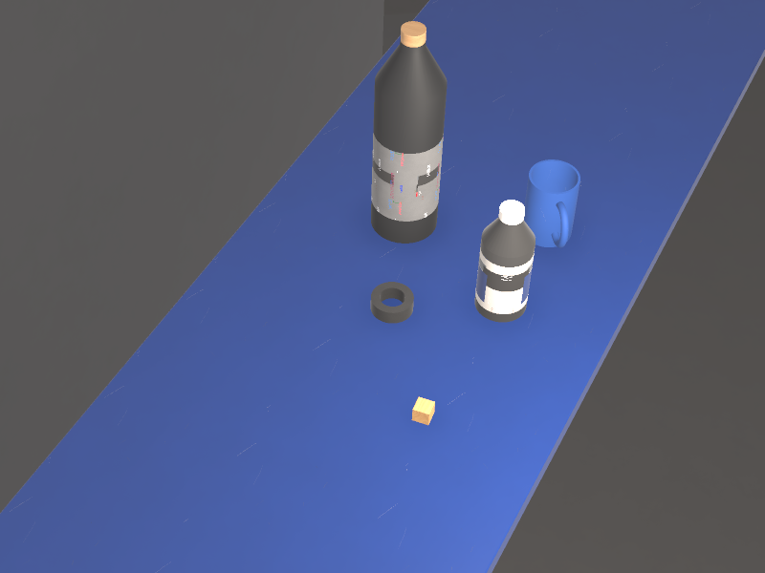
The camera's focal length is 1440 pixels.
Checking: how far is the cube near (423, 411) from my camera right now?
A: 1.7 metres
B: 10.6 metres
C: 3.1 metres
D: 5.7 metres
A: 1.7 metres
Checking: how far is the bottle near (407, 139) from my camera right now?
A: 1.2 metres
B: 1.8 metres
B: 1.8 metres
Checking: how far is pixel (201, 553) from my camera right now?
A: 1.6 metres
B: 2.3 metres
A: 1.6 metres
